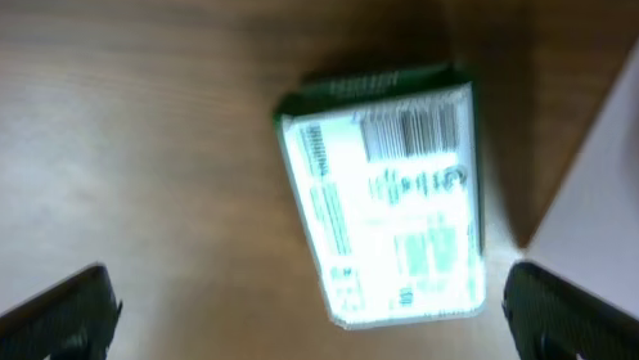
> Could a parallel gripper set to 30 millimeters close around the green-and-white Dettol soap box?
No.
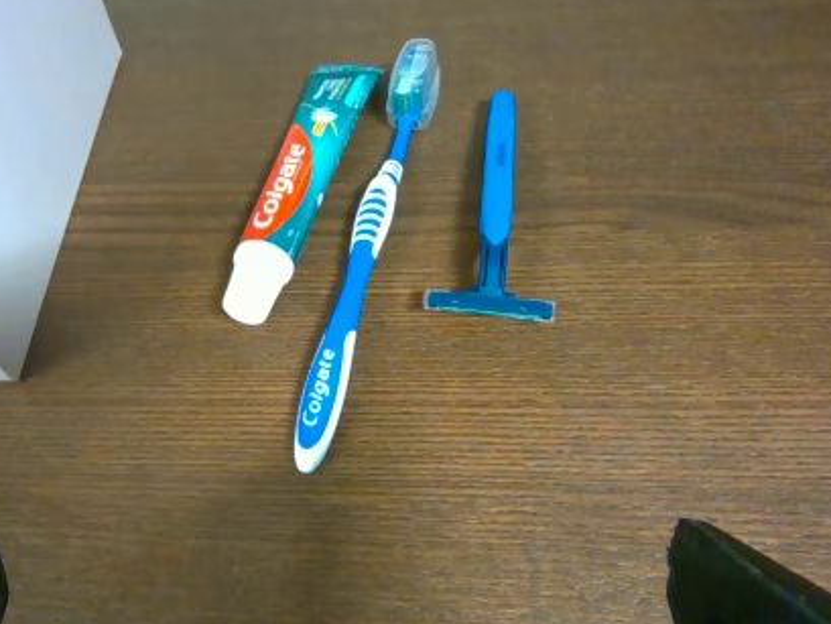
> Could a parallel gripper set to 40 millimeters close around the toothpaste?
Yes.
